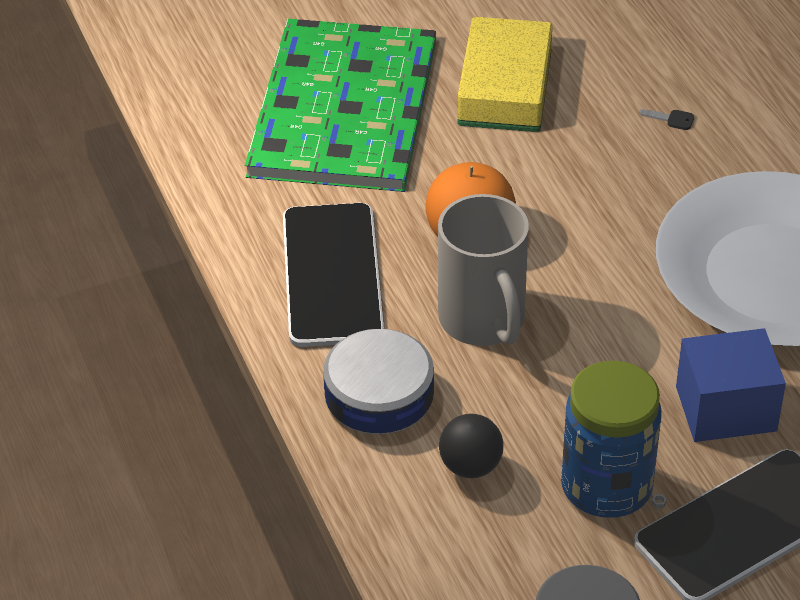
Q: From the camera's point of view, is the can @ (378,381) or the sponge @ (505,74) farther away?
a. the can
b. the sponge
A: b
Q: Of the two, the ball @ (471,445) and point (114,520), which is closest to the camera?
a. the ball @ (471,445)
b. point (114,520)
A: a
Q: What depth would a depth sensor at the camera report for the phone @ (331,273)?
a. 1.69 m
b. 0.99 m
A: a
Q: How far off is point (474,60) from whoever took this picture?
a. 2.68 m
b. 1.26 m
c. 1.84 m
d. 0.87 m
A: c
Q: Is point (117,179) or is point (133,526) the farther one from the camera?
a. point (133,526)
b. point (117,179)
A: b
